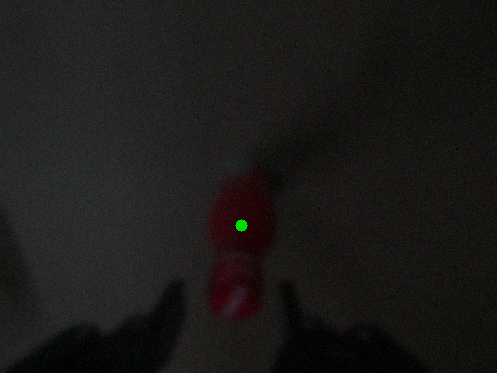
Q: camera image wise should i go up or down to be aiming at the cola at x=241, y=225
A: Up.
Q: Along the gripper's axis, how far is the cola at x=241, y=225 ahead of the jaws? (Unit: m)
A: Around 0.034 m.
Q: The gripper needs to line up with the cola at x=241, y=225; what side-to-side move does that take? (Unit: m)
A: Right: 0.004 m.
